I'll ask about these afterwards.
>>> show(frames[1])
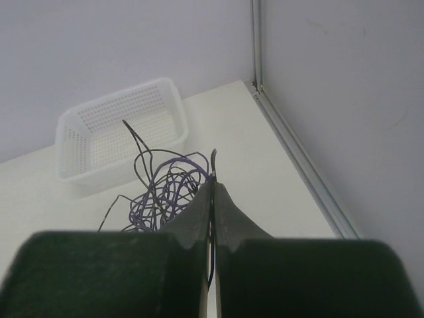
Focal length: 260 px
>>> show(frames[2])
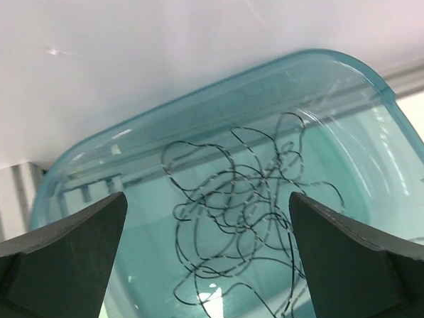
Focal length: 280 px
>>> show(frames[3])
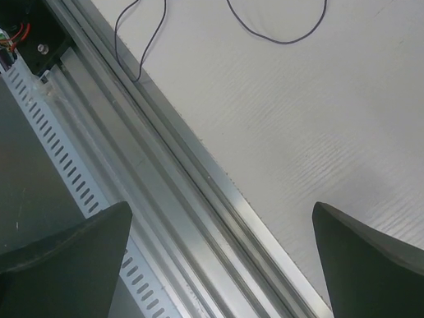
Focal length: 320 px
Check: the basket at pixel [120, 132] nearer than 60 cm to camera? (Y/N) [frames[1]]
N.
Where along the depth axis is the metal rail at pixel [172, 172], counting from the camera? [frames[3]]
Approximately 34.2 cm.
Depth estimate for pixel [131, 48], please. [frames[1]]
Approximately 70.1 cm.
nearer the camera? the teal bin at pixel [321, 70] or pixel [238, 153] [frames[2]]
The teal bin at pixel [321, 70].
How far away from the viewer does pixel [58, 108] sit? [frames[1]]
Approximately 76.5 cm.
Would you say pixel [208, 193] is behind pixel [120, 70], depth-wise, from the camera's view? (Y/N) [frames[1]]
N.
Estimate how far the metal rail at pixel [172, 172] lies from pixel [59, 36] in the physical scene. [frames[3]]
Approximately 23.1 cm.
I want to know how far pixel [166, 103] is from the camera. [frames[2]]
Approximately 27.1 cm.
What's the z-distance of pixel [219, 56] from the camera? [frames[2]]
Approximately 24.9 cm.
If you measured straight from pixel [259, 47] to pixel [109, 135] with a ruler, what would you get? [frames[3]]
Approximately 19.3 cm.
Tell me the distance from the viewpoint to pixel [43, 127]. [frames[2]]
Approximately 25.6 cm.
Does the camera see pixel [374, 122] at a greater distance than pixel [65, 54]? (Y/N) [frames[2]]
Y.
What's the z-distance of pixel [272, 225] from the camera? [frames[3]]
Approximately 29.7 cm.
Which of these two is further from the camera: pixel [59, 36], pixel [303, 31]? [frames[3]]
Pixel [59, 36].
